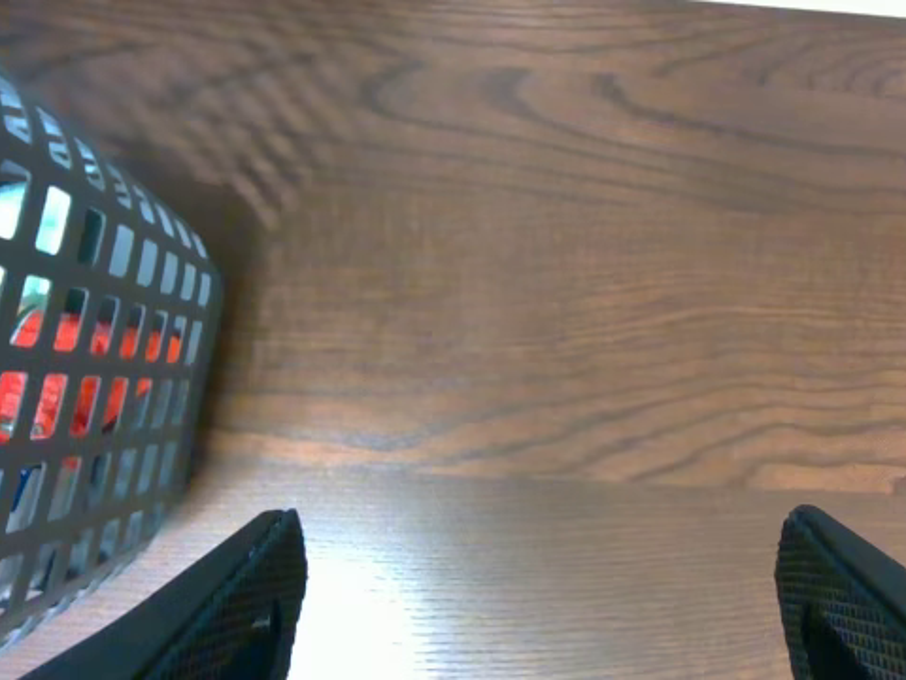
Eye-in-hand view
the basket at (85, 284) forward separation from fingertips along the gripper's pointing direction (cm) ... 18.0
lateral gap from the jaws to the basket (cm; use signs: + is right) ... -20.5
